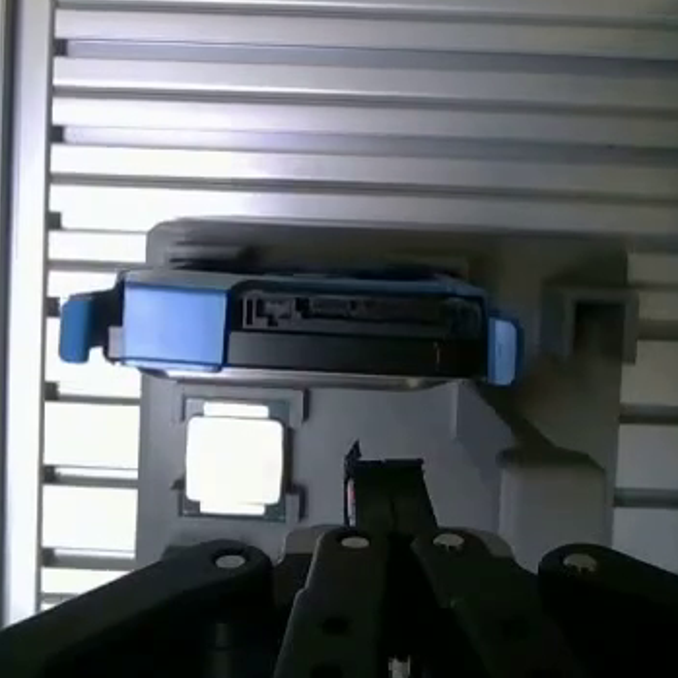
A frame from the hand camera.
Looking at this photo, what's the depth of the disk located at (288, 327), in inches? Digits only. 7.8
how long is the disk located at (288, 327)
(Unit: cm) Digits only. 10.9
